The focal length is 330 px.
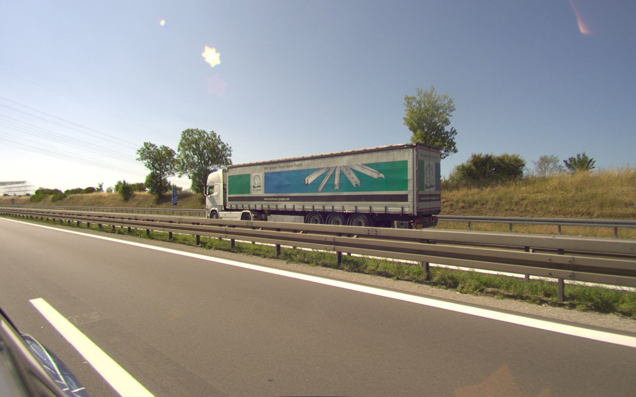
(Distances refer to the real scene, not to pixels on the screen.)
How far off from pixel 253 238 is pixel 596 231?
53.1ft

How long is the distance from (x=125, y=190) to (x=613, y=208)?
67132 mm

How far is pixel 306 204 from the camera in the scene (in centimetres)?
1747

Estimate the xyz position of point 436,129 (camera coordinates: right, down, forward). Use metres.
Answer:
(9.57, -5.11, 25.56)

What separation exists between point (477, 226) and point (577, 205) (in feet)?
28.1

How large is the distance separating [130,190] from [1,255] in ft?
192

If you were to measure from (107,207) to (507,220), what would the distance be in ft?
219

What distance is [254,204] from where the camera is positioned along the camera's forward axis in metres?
20.3

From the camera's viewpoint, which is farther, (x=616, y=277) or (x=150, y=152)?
(x=150, y=152)

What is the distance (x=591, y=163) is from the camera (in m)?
21.7

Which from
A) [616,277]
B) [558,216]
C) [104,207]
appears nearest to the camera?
[616,277]

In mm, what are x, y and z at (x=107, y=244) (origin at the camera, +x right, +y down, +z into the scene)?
(-7461, 1665, 11998)

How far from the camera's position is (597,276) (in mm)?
4199

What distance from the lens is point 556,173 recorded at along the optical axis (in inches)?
848

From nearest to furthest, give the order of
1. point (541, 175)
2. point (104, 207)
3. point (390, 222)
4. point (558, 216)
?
point (390, 222) < point (558, 216) < point (541, 175) < point (104, 207)

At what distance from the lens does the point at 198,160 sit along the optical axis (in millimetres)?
42652

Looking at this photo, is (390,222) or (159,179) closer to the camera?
(390,222)

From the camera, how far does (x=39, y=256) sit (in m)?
9.43

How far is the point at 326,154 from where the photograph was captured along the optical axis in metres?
16.5

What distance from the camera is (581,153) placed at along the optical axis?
22315 millimetres

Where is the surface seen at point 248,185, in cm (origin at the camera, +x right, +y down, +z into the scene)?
(-407, -73, 2076)

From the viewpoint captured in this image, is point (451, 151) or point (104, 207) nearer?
point (451, 151)

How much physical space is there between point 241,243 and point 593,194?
1913cm
